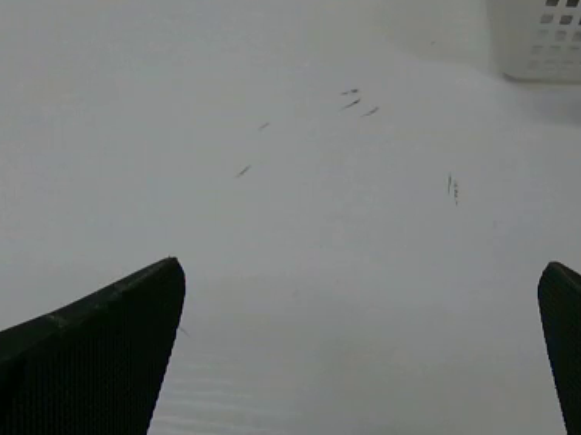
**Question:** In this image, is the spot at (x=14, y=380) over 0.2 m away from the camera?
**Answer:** no

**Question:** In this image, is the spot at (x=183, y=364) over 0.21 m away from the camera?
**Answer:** yes

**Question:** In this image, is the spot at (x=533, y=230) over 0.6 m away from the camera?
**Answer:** no

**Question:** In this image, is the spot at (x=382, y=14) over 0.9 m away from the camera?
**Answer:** no

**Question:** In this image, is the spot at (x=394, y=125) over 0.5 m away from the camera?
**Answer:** no

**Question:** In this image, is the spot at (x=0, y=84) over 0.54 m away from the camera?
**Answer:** no

